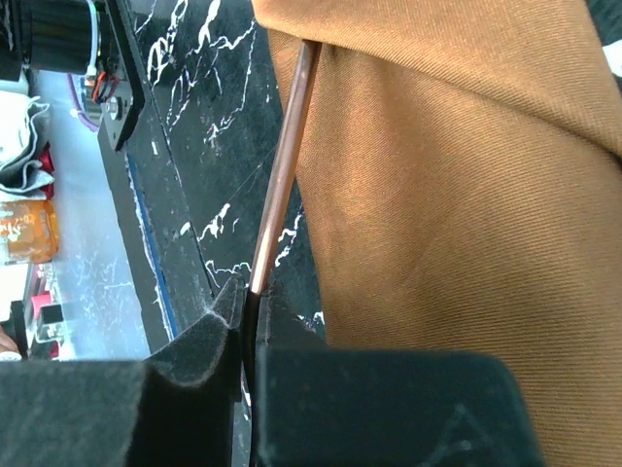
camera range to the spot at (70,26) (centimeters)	32
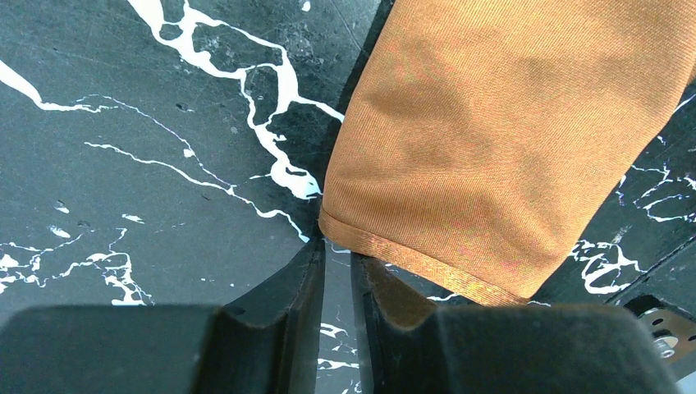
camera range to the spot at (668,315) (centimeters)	21
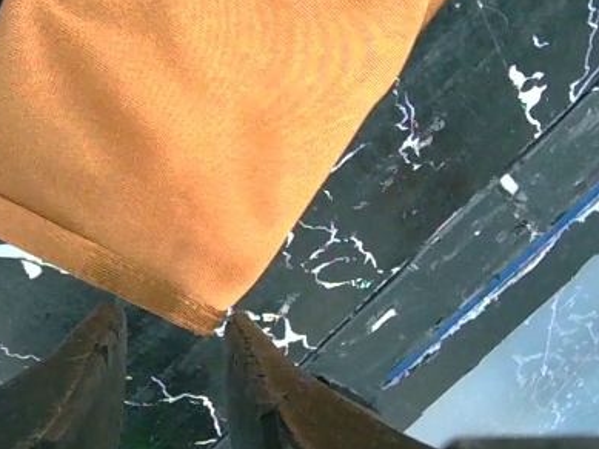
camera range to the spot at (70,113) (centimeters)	13
